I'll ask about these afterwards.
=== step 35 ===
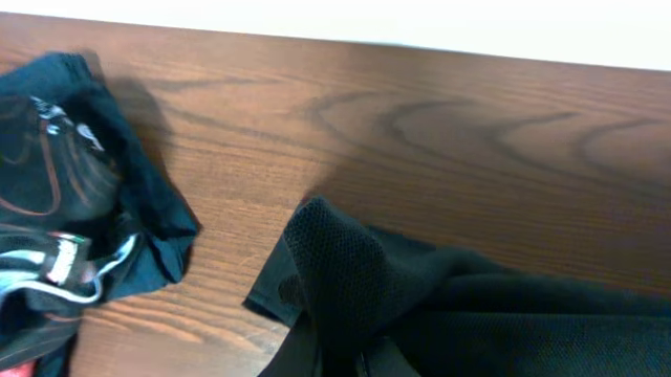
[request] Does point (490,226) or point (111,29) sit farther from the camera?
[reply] Point (111,29)
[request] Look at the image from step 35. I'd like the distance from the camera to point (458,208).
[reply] Approximately 13.9 inches
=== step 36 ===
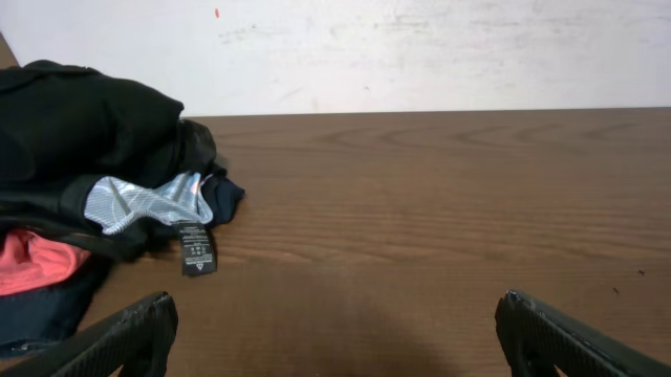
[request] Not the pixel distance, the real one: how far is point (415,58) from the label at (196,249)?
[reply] Approximately 17.5 inches
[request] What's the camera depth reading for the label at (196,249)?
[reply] Approximately 11.9 inches
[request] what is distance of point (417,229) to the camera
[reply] Approximately 13.7 inches
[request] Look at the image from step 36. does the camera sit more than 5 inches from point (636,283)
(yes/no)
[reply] Yes
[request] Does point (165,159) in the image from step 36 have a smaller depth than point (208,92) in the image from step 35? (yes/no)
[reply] Yes
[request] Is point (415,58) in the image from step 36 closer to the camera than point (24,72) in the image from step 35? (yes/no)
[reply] No
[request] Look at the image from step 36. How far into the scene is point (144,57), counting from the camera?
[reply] Approximately 22.1 inches
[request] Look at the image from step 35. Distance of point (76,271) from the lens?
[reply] Approximately 10.5 inches
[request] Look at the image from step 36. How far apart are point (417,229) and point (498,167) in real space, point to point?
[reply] Approximately 6.9 inches
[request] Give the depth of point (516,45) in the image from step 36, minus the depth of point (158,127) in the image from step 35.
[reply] 5.7 inches
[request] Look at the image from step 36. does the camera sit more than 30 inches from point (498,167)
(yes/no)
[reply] No
